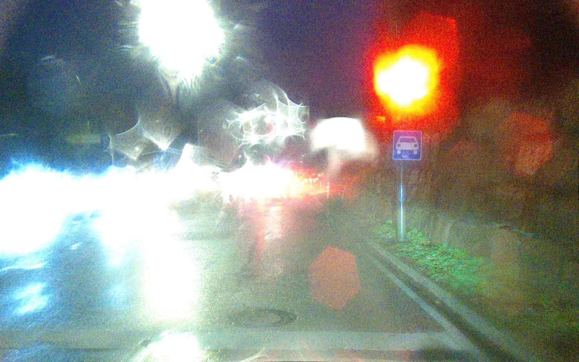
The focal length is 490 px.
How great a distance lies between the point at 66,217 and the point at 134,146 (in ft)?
12.1

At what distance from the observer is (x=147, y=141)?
20082 millimetres

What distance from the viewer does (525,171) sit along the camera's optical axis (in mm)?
6394

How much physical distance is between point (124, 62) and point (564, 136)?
1768 cm

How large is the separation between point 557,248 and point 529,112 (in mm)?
1814

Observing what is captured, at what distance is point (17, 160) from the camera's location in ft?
106

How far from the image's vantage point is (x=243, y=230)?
1385 cm

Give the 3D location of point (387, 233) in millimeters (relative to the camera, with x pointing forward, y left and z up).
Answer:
(11905, -2283, -1286)

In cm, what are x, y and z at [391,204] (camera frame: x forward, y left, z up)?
(1048, -210, -55)

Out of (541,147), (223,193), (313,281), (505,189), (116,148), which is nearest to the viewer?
(541,147)

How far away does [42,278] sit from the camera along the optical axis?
23.5 feet

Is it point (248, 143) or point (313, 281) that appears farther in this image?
point (248, 143)

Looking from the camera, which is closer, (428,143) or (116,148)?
(428,143)

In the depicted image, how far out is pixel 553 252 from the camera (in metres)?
5.52

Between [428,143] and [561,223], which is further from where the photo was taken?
[428,143]

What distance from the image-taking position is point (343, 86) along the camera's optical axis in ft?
81.7

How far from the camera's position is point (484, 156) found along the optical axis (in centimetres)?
774

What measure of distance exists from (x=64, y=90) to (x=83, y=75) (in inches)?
35.7

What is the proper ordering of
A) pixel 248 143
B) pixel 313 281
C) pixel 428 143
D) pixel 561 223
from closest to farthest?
1. pixel 561 223
2. pixel 313 281
3. pixel 428 143
4. pixel 248 143

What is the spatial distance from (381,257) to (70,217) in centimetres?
1373

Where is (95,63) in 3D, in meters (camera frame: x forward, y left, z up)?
(19.12, 7.80, 4.29)

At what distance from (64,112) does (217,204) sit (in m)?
9.52

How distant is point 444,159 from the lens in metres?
10.3
